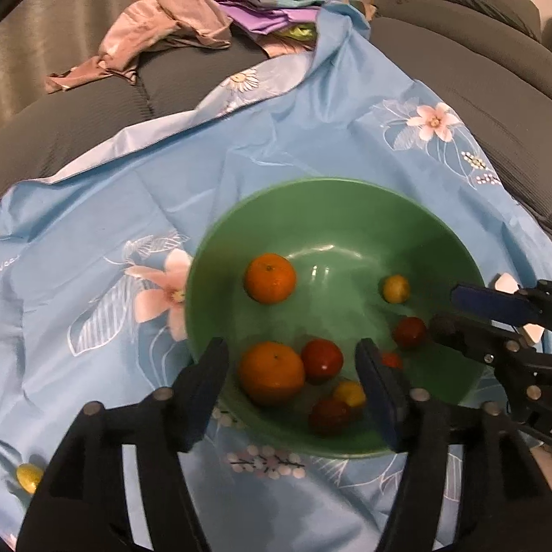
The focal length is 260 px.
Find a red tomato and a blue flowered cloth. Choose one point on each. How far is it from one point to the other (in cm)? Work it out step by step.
Red tomato: at (322, 359), depth ≈ 17.7 cm
Blue flowered cloth: at (294, 140), depth ≈ 40.1 cm
Gap across the image ≈ 29.2 cm
Depth gap = 40.1 − 17.7 = 22.4 cm
Total distance = √(gap across the image² + depth gap²) = √(29.2² + 22.4²) = 36.8 cm
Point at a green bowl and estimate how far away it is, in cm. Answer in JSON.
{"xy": [337, 183], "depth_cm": 21.1}
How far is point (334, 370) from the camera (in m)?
0.179
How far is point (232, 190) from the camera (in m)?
0.281
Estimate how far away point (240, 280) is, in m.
0.213
